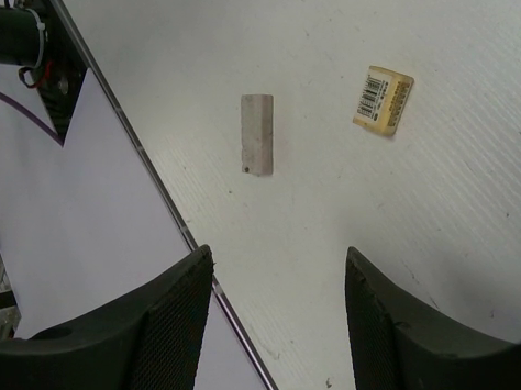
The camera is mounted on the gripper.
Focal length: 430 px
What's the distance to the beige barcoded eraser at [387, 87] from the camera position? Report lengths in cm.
22.4 centimeters
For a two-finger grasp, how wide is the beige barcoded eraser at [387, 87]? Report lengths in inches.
0.9 inches
